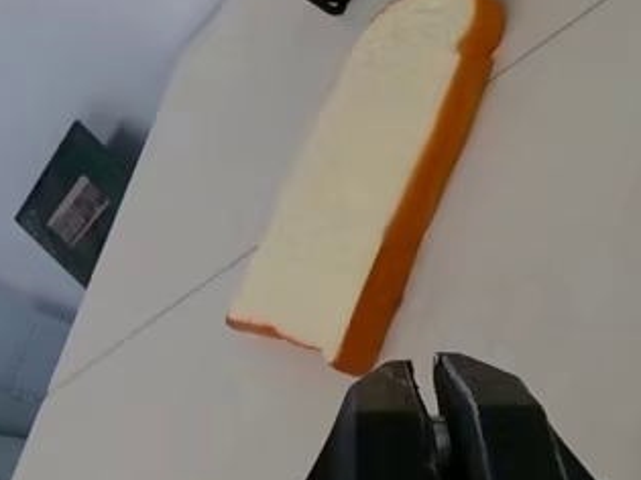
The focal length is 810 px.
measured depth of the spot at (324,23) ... 45 centimeters
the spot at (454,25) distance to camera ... 26 centimeters
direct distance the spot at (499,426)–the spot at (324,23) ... 40 centimeters
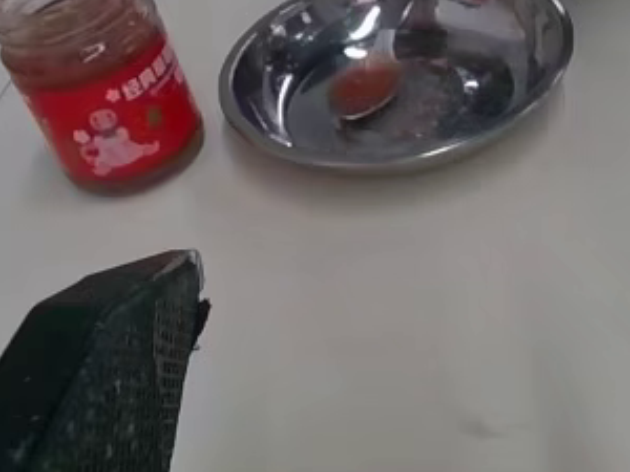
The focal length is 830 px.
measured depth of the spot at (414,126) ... 32 centimeters
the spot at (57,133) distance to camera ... 31 centimeters
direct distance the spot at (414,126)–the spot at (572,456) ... 15 centimeters
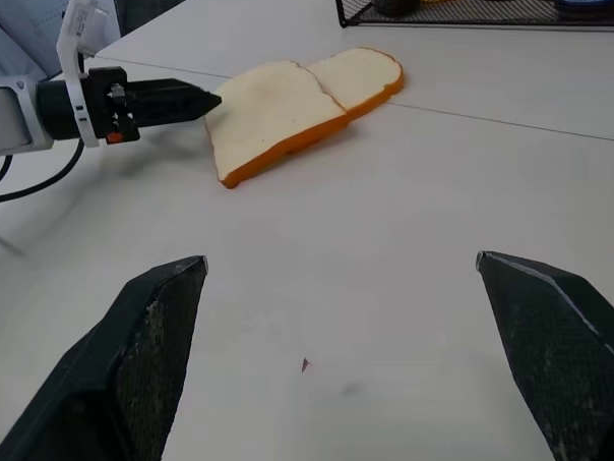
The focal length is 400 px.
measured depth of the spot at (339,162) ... 31 centimeters
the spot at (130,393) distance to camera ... 6 centimeters
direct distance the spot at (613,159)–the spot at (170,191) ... 32 centimeters
